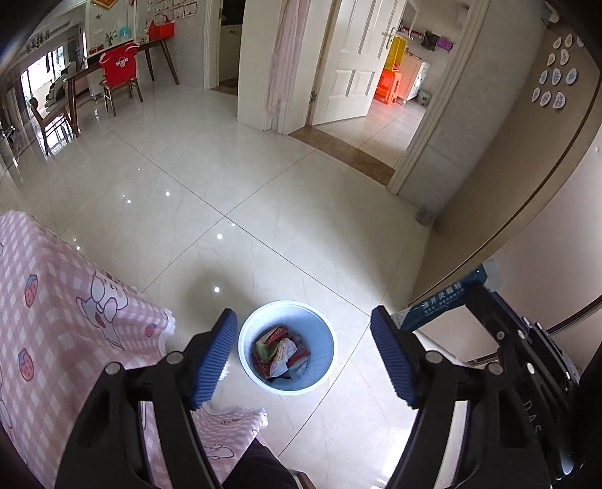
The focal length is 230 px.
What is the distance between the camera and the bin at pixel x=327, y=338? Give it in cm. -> 59.0 centimeters
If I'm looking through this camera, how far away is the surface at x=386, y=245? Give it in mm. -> 1088 millimeters
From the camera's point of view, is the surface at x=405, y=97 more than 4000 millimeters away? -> no
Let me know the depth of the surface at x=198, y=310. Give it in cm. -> 77.5 centimeters
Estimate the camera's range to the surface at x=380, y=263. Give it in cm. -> 102.8 centimeters
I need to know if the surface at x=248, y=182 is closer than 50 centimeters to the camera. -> no
